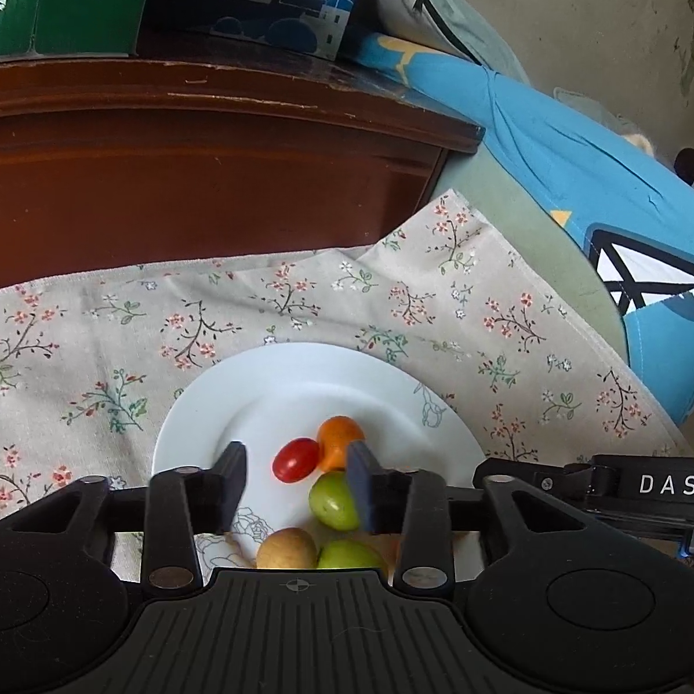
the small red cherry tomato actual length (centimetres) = 2.8
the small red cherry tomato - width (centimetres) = 2.0
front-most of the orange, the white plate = orange
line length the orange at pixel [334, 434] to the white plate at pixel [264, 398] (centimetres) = 5.6
